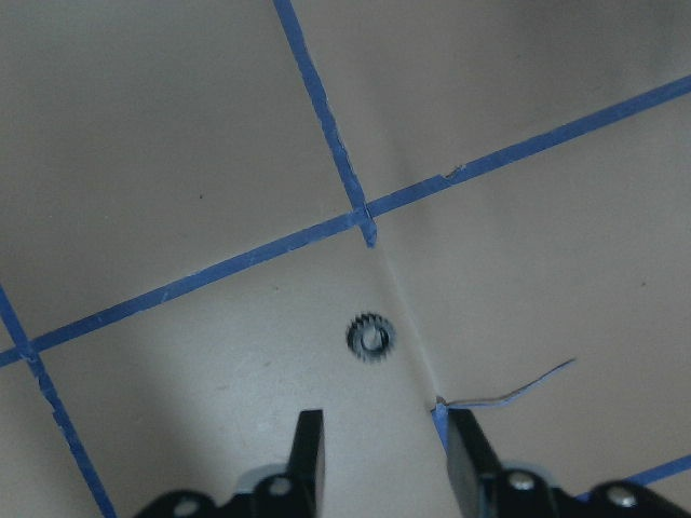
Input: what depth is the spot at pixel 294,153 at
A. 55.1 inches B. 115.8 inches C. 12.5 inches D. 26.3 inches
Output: C. 12.5 inches
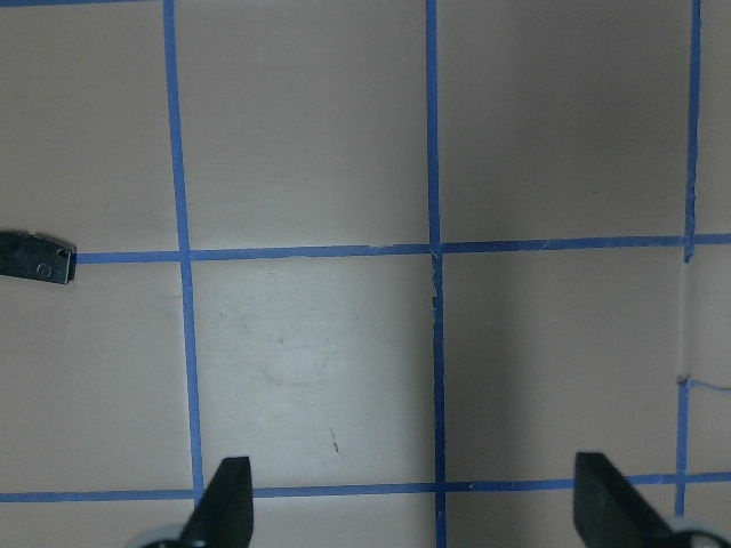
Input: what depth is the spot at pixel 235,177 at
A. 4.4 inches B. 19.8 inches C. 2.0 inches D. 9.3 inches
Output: B. 19.8 inches
